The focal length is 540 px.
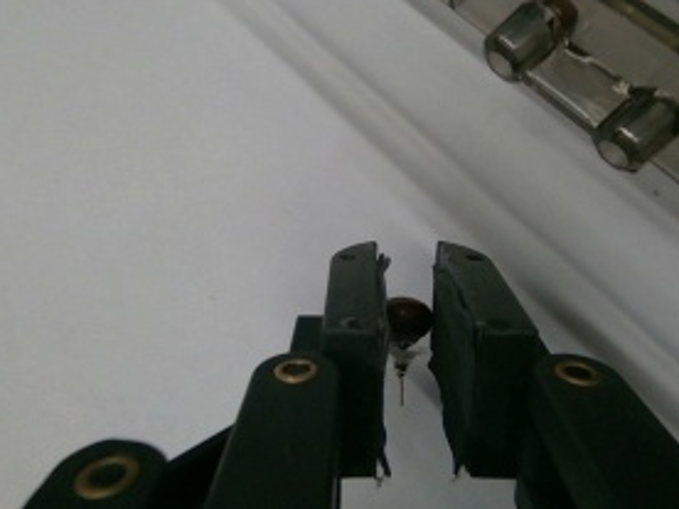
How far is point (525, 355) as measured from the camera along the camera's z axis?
71 mm

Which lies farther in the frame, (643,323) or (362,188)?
(362,188)

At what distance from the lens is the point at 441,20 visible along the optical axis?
15.2cm

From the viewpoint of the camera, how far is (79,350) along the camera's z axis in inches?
5.52

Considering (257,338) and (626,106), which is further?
(257,338)

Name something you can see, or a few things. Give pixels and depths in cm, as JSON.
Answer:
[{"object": "small round-headed brown pin", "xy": [409, 318], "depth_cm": 8.9}, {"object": "white table", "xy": [52, 173], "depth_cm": 15.9}]

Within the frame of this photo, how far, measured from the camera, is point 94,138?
16.1 centimetres

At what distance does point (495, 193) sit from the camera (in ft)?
0.438

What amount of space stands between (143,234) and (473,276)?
98mm

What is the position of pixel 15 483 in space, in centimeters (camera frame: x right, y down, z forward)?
(-7.9, 5.6, 13.2)

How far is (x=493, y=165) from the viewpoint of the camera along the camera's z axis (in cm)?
13.6

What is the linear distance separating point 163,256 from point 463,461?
3.88 inches

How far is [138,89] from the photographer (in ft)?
0.536

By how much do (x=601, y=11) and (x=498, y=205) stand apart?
0.191 feet

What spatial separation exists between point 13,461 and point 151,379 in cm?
3.9

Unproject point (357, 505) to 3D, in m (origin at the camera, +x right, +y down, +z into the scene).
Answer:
(0.004, 0.055, 0.117)

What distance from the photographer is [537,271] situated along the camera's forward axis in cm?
12.6

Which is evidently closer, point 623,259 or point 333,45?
point 623,259
